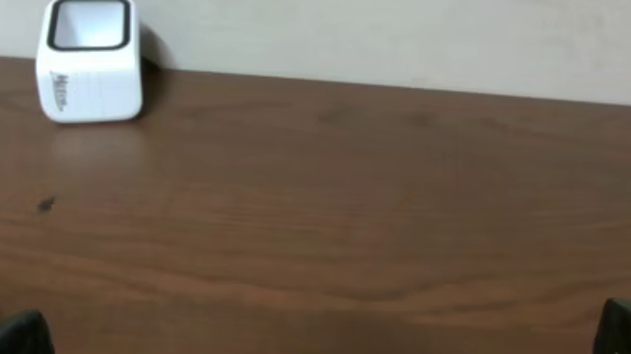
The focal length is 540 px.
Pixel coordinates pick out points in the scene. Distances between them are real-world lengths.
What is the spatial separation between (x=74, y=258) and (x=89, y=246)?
0.013 m

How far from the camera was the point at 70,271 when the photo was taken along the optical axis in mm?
336

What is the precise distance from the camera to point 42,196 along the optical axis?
39.6 cm

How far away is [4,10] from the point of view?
0.577 metres

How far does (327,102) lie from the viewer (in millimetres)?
558

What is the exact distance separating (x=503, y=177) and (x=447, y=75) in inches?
6.80

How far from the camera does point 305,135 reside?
0.498m

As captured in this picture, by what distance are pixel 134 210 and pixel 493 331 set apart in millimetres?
254

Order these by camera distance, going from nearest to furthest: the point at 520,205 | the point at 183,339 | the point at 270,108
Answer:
the point at 183,339
the point at 520,205
the point at 270,108

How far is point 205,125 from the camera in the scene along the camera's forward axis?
500 mm

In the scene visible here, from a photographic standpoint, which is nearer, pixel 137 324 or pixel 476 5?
pixel 137 324

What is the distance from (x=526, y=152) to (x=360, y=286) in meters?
0.246

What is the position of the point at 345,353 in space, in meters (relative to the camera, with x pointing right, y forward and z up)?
(0.016, 0.299, -0.096)

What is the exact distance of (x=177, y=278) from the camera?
13.29 inches

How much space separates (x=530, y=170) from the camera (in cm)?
47.3

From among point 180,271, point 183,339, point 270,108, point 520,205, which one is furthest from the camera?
point 270,108

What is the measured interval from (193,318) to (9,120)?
11.90 inches

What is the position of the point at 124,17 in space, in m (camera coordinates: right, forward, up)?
(-0.181, 0.503, 0.151)

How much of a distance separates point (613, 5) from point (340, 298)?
1.417 ft

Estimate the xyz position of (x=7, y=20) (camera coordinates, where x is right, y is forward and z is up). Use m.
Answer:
(-0.339, 0.582, 0.172)

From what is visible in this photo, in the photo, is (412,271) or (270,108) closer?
(412,271)

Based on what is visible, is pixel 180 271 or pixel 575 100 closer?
pixel 180 271

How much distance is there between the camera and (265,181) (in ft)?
1.415
